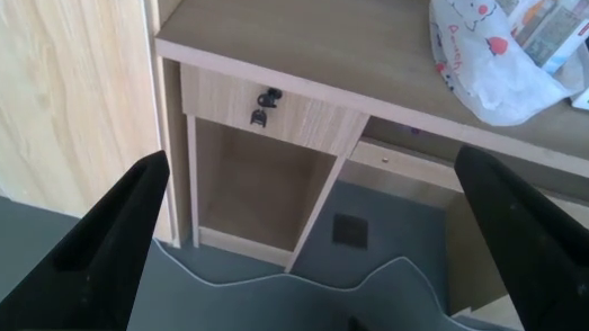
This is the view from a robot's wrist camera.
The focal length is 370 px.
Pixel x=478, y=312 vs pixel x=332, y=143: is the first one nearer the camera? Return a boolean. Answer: False
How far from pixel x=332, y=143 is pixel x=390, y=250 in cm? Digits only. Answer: 70
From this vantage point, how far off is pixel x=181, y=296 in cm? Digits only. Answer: 98
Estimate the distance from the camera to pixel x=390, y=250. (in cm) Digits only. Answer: 119
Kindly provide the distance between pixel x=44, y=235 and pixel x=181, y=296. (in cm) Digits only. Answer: 44
